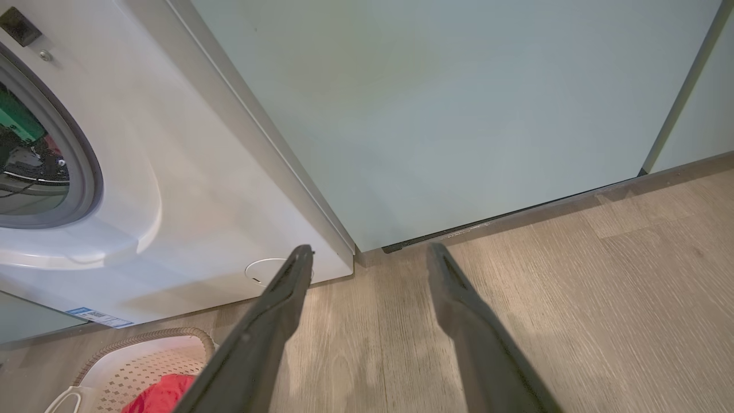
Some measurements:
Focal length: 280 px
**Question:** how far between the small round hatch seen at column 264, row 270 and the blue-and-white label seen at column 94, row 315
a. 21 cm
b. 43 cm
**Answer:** b

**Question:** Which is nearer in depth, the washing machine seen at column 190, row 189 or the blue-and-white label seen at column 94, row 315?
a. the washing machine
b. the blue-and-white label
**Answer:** a

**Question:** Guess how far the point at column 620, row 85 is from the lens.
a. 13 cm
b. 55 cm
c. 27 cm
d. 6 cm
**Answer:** c

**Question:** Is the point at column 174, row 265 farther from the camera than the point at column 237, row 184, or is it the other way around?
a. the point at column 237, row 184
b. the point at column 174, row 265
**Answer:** b

